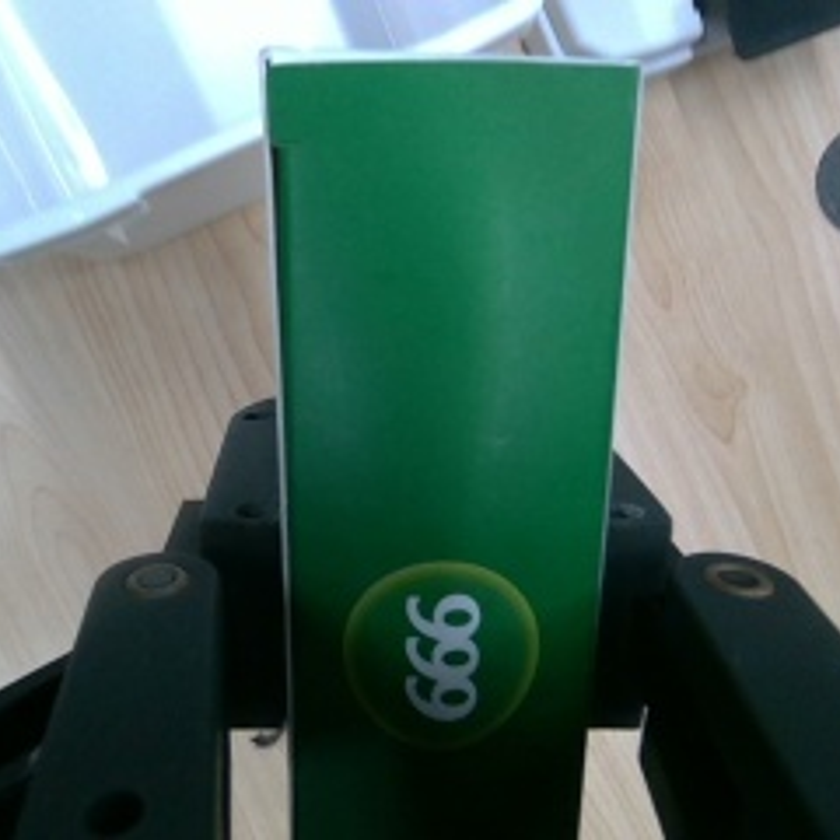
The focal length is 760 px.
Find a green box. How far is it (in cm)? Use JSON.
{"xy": [453, 162], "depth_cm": 6.3}
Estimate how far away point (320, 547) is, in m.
0.071
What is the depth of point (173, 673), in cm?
6.1
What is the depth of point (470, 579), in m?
0.072
